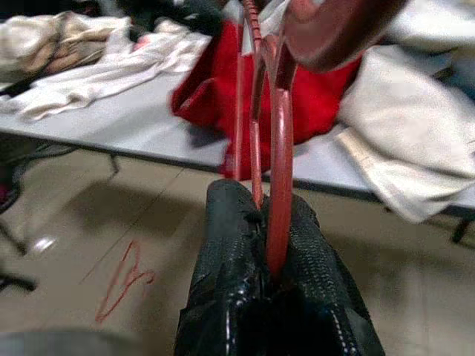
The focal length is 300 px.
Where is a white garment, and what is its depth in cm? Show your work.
Pixel: (410, 136)
Opposite edges: (351, 87), (468, 185)
Size in the image = sqrt((468 - 351)^2 + (185 - 87)^2) = 153 px
Real size ≈ 15.8 cm
Distance = focal length * real size / size in the image = 300 * 15.8 / 153 = 31.0 cm
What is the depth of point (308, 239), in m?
0.06
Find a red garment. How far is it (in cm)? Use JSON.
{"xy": [203, 100], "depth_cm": 32.4}
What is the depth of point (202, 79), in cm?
32.8
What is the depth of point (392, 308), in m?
0.86
